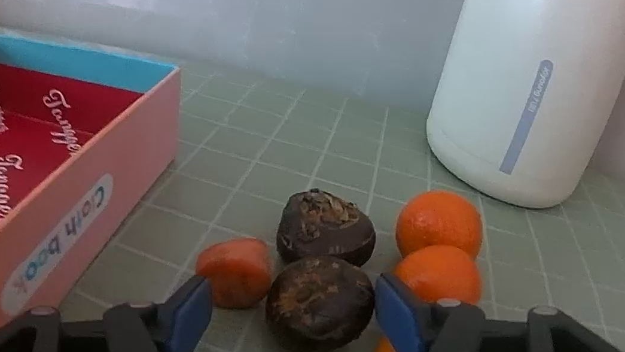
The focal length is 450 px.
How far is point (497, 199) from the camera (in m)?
0.281
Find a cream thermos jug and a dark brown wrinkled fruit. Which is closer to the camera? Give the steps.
Cream thermos jug: pixel (541, 47), depth ≈ 22.7 cm
Dark brown wrinkled fruit: pixel (319, 222), depth ≈ 19.3 cm
Comparison: 19.3 < 22.7
Closer to the camera: dark brown wrinkled fruit
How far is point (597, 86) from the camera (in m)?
0.228
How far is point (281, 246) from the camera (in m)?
0.199
